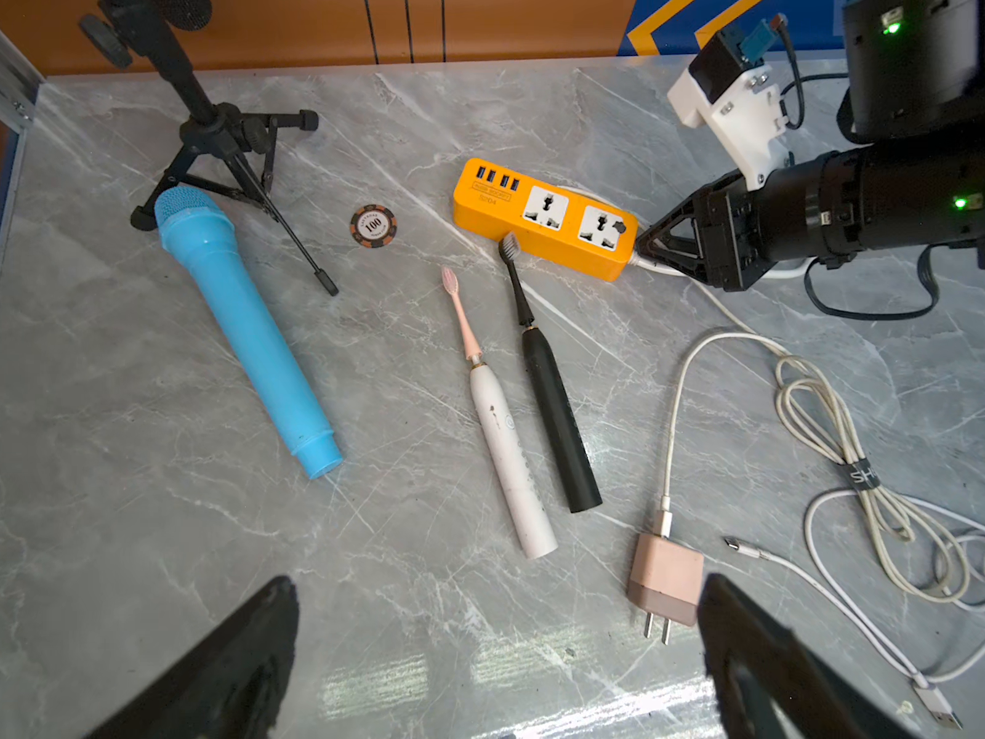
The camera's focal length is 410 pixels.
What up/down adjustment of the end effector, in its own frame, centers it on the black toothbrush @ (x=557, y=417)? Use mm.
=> Down: 87 mm.
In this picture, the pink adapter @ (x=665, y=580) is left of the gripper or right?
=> Right.
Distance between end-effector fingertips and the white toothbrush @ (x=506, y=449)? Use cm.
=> About 20.5 cm.
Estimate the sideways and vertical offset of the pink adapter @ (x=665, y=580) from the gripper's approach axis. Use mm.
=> Right: 112 mm; down: 162 mm.
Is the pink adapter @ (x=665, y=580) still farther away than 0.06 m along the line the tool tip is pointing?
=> Yes.
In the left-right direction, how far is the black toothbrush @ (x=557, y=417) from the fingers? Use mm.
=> Right: 42 mm.
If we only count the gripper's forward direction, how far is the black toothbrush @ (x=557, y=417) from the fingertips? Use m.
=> About 0.199 m.
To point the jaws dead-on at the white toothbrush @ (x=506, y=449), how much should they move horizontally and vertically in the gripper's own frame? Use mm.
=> Right: 3 mm; down: 100 mm.
